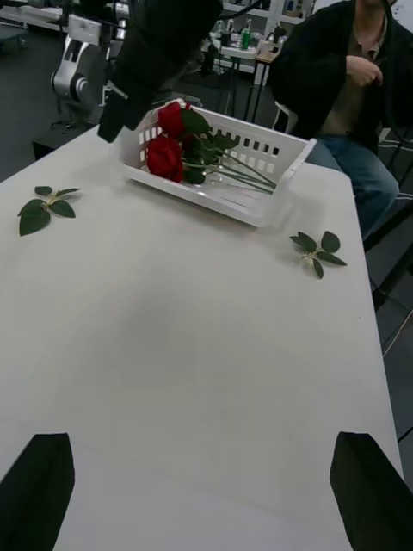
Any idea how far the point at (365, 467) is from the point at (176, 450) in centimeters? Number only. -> 28.7
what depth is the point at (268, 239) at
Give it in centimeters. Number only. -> 64.5
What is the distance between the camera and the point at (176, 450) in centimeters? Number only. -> 34.1
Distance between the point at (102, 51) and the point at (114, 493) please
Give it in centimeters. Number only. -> 221.1
